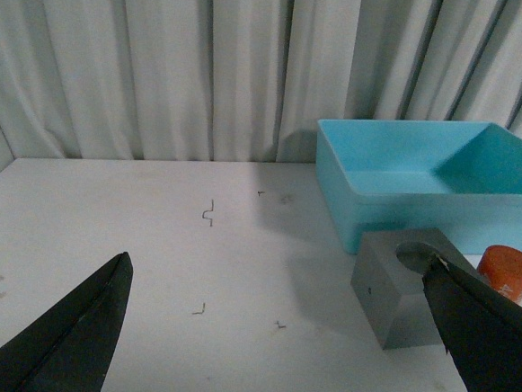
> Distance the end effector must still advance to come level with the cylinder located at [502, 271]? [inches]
The cylinder located at [502, 271] lies ahead of the gripper tips, along the gripper axis, by 7.1 in.
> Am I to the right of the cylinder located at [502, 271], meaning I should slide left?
Nope
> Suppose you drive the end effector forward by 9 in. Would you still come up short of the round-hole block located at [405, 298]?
Nope
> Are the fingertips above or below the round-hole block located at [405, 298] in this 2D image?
In the 2D image, the fingertips are above the round-hole block located at [405, 298].
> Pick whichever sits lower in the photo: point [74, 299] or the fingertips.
In the photo, point [74, 299] appears lower than the fingertips.
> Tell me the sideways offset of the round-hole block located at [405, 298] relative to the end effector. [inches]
For the fingers to line up with the round-hole block located at [405, 298], the hand should shift 5.5 in right.
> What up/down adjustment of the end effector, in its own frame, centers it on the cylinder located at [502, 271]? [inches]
The TCP, moving up or down in the tool frame to center on the cylinder located at [502, 271], needs to go 7.2 in down.
